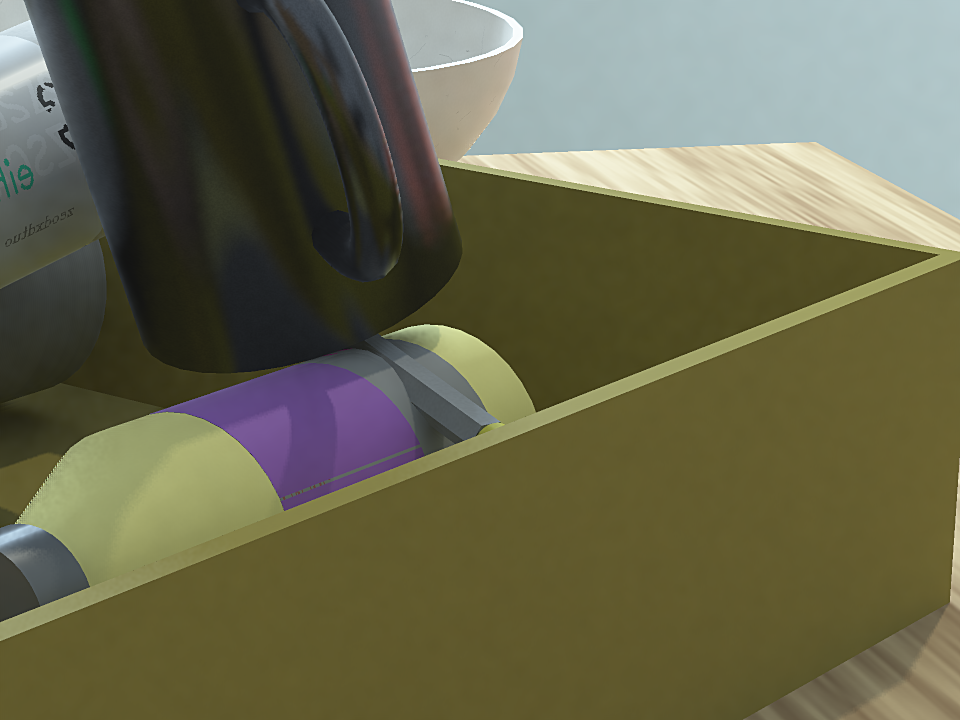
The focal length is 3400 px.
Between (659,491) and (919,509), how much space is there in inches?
4.16

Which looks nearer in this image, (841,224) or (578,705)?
(578,705)

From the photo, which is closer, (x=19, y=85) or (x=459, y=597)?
(x=459, y=597)

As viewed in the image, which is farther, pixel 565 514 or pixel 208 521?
pixel 208 521

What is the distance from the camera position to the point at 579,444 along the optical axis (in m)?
0.578

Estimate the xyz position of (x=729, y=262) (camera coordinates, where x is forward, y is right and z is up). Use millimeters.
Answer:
(719, 53, 21)

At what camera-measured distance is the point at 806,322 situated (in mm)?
637

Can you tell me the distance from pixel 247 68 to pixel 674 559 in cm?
12.7

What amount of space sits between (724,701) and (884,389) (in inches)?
2.92

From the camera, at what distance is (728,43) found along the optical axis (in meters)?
4.097

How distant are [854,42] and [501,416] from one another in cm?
332.1

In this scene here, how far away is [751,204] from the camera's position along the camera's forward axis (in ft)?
3.482

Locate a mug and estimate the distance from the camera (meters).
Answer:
(253,171), 0.658 meters

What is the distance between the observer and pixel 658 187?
108.1 centimetres

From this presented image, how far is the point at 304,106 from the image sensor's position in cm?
65.7

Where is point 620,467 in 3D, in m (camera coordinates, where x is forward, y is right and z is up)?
(0.590, 0.024, -0.019)

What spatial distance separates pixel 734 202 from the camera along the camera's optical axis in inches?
41.86

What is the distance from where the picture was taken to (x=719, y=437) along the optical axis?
2.025 ft
